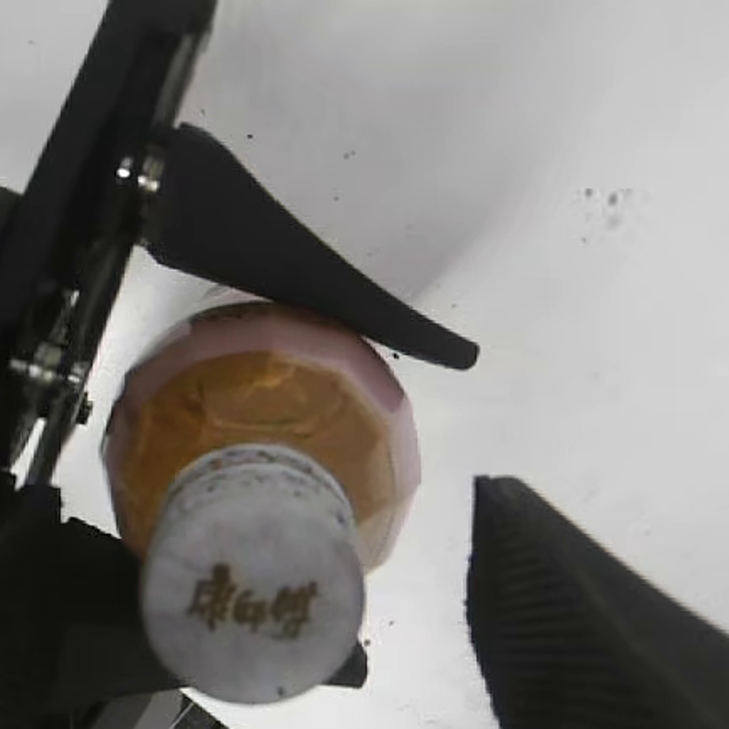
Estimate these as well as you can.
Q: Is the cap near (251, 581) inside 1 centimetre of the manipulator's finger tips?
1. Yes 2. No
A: 2
